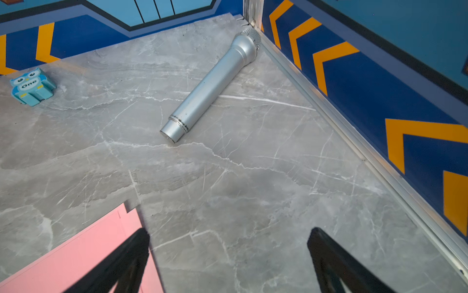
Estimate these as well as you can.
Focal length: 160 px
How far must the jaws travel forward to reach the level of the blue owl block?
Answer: Approx. 22.2cm.
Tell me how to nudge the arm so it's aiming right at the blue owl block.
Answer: Approximately 33.1cm left and 3.4cm up.
